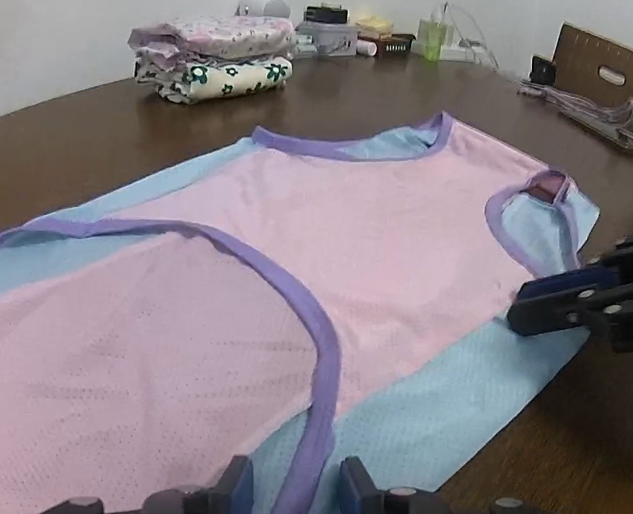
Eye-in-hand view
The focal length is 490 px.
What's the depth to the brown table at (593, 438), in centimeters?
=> Somewhere near 18.7 centimeters.
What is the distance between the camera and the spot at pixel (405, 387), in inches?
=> Close to 7.9 inches.
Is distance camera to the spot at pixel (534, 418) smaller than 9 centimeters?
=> no
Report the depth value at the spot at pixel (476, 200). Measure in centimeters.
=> Its depth is about 36.6 centimeters.
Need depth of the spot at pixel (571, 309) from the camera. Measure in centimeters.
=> Its depth is about 20.2 centimeters.
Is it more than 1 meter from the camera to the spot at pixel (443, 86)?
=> no
